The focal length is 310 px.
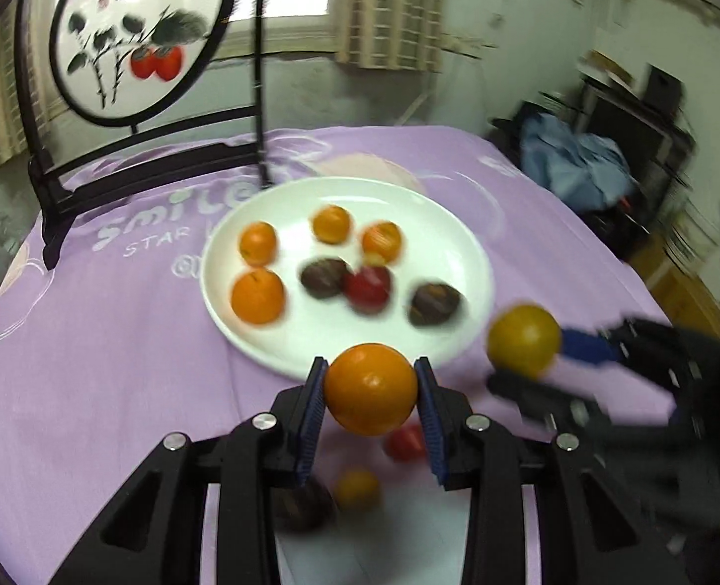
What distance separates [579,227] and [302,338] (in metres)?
0.44

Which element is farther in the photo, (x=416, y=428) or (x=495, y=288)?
(x=495, y=288)

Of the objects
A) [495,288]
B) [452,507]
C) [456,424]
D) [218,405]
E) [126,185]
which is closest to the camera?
[456,424]

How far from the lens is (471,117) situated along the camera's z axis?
1.06 metres

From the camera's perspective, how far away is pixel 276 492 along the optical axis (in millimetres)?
142

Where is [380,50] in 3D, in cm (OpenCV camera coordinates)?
(5.0, -64.4, 62.7)

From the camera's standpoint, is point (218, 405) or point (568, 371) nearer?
point (218, 405)

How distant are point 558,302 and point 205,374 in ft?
1.10

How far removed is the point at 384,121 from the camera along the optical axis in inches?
39.36

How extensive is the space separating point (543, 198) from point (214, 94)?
935 mm

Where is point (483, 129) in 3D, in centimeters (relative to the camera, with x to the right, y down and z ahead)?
(53.6, -71.5, 112.3)

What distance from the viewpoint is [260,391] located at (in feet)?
0.65

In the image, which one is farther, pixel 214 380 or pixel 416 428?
pixel 214 380

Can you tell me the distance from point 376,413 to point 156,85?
387 mm

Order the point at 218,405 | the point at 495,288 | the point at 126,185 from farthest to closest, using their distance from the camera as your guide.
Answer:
1. the point at 126,185
2. the point at 495,288
3. the point at 218,405

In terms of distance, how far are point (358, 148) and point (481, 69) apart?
95.6cm

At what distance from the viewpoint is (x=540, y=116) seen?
0.82m

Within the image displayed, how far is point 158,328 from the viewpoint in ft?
0.71

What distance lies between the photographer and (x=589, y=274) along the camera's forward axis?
307 millimetres

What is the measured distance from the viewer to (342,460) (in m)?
0.17

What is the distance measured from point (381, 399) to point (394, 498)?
0.11m

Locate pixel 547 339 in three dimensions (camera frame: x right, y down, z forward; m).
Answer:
(0.084, 0.022, 0.118)

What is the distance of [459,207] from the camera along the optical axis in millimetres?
357
